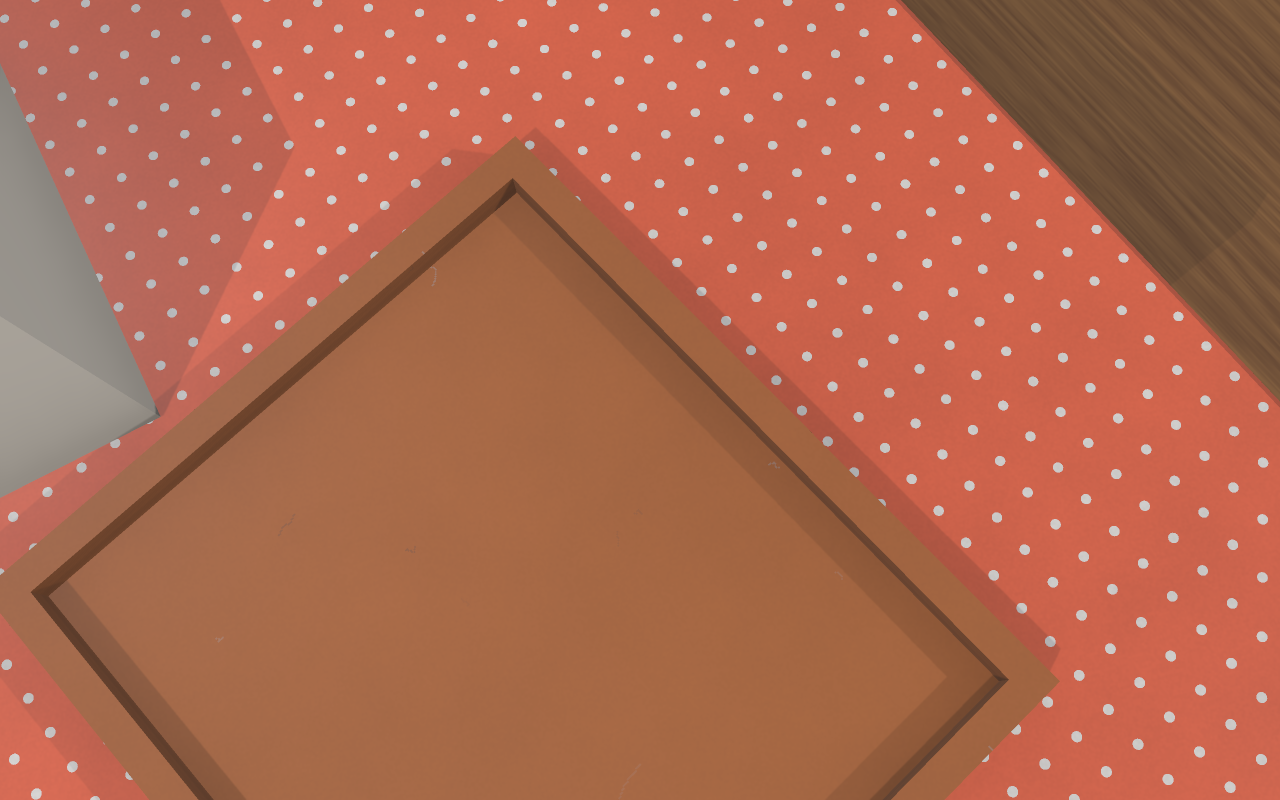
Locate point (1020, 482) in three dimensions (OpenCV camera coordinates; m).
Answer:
(0.075, 0.016, 0.259)

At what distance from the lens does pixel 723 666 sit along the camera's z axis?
0.25 meters

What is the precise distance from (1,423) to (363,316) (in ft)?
0.23

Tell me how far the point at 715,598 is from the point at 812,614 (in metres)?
0.02

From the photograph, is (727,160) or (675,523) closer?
(675,523)

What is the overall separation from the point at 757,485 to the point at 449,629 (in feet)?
0.21

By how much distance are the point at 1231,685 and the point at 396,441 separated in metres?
0.17

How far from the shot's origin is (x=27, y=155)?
0.27 m

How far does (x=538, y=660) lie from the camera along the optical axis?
24.9cm

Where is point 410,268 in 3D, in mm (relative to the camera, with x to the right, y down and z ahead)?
(-46, -26, 262)

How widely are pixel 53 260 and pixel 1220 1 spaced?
0.94 m

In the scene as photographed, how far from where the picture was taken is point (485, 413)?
26.1 cm

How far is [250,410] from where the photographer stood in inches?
10.14

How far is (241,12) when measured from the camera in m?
0.29

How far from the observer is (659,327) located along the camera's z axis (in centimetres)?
25.8

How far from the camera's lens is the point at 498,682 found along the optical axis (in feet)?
0.81

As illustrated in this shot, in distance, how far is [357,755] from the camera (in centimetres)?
24.5

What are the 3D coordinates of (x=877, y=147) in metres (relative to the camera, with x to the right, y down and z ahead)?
(0.050, -0.053, 0.277)

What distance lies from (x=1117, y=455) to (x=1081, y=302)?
0.106 ft

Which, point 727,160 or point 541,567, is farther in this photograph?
point 727,160
